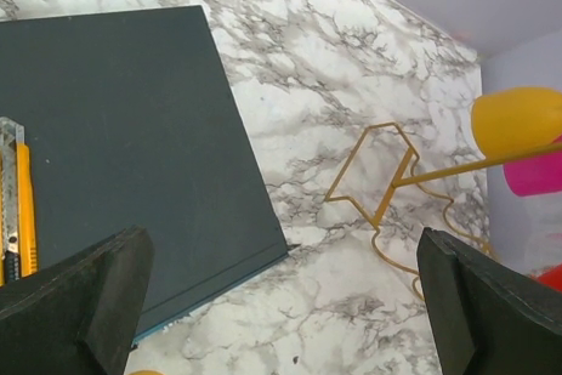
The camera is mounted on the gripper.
gap between jaw tips and the orange utility knife at x=11, y=195?
A: 20.6 cm
B: 29.8 cm
B

